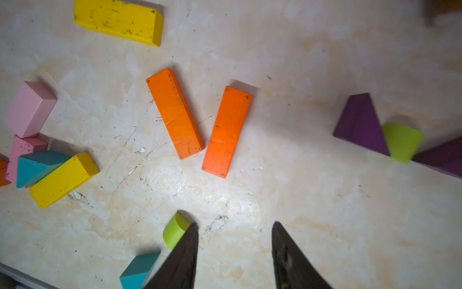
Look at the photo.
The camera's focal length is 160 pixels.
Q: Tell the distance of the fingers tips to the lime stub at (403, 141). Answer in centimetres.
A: 18.7 centimetres
